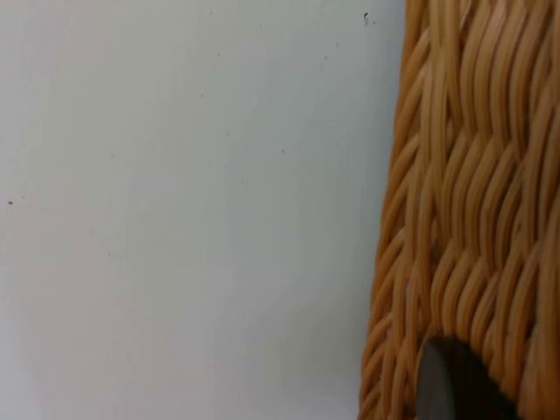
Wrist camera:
How much deeper does the point at 360,311 sit in the image than the point at 102,161? (Unit: centimetres) Roughly is fine. Don't use digits.
nine centimetres

What depth would a depth sensor at the camera report for the point at 337,123? (Unit: centimetres) Roughly is fine. Don't use digits.
twenty-six centimetres

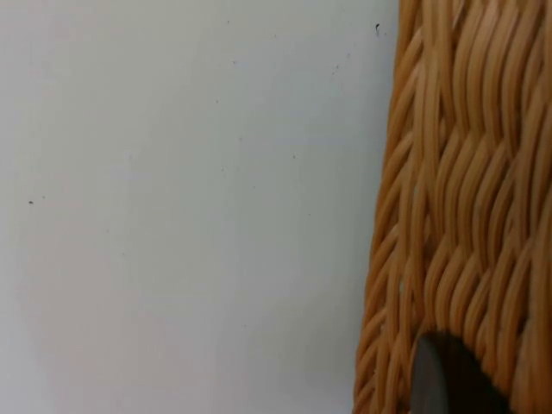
What depth would a depth sensor at the camera report for the point at 95,335? (Unit: centimetres) Roughly is fine. Don't use digits.
twenty-one centimetres

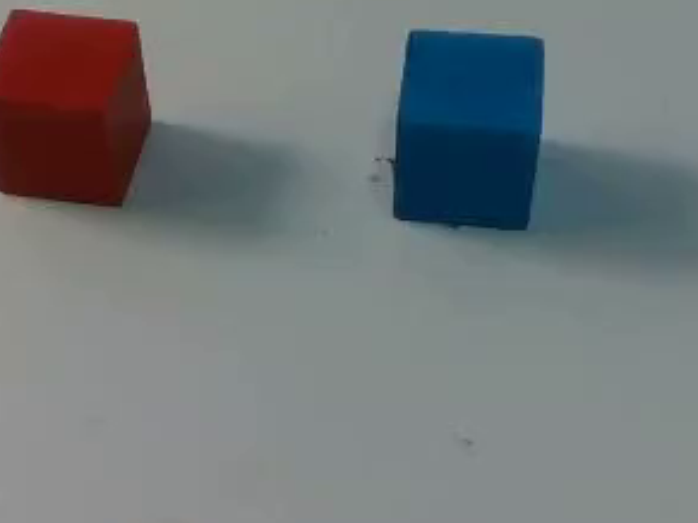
What depth would a depth sensor at the camera report for the red cube at 63,104? (Unit: centimetres) Roughly is fine. Don't use digits.
fifty-one centimetres

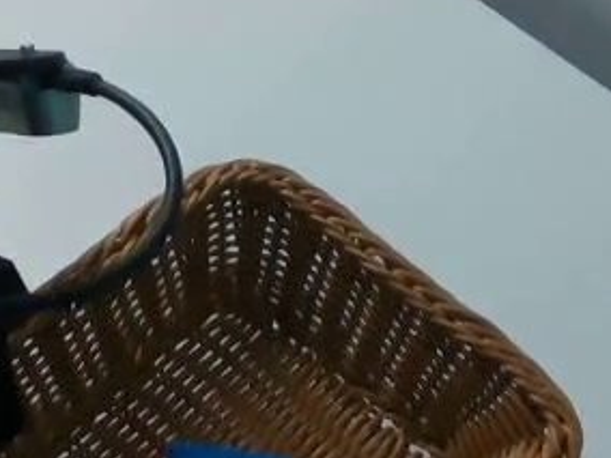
What depth would a depth sensor at the camera report for the point at 48,304? (Unit: centimetres) Roughly is fine. Don't use digits.
forty-one centimetres

